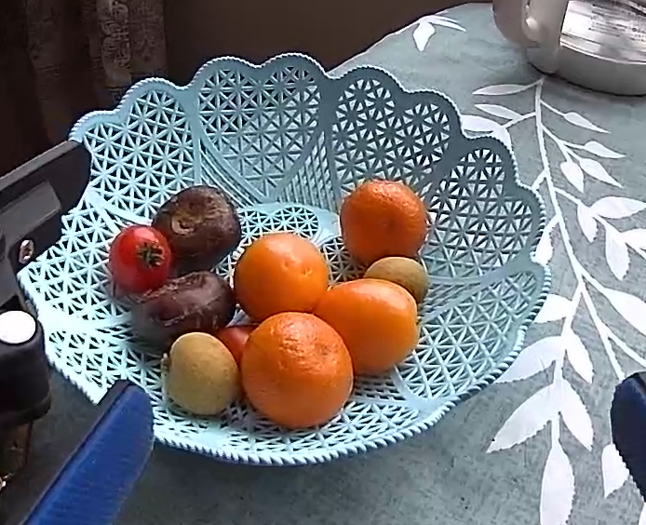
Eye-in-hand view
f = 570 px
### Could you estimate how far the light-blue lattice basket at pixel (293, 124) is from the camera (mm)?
301

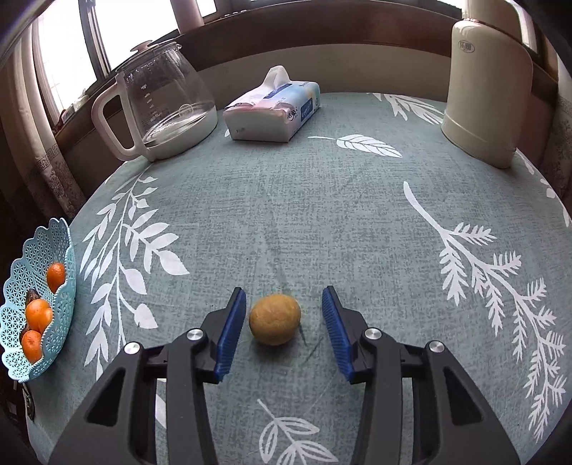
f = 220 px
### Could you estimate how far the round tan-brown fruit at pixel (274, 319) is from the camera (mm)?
104

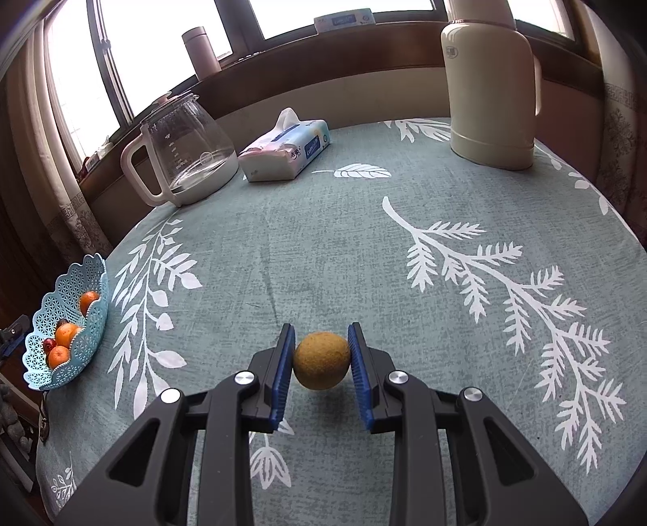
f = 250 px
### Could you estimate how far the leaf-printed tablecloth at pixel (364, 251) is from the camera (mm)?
187

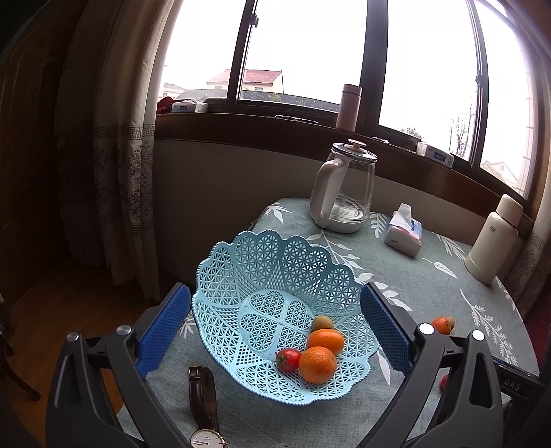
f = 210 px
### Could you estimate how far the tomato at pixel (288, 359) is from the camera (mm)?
178

